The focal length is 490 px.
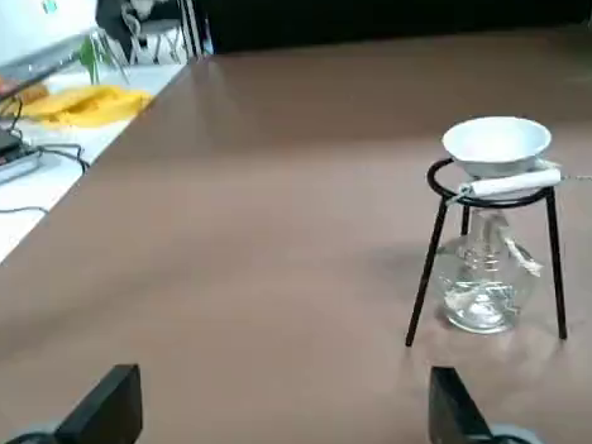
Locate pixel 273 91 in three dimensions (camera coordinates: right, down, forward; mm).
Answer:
(-45, -270, 1013)

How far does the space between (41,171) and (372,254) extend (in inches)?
21.92

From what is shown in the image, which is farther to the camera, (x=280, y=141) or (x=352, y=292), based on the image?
(x=280, y=141)

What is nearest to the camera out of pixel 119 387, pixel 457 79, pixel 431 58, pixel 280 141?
pixel 119 387

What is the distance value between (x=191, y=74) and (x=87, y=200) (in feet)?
2.223

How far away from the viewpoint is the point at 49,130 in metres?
0.929

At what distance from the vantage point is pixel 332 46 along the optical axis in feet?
4.501

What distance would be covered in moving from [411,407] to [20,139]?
0.769 meters

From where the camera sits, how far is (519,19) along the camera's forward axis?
4.375 ft

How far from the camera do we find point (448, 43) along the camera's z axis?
1263 mm

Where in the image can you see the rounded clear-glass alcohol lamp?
(485,283)

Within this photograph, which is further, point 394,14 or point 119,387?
point 394,14

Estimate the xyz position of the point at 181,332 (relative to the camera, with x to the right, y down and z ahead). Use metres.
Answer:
(-0.095, 0.092, 0.414)

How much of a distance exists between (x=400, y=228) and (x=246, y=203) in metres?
0.193

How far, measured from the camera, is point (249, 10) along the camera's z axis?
4.446 feet

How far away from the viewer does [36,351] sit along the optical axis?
0.413 metres

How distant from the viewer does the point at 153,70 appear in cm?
132.7

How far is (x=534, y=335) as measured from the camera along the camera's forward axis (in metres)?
0.367
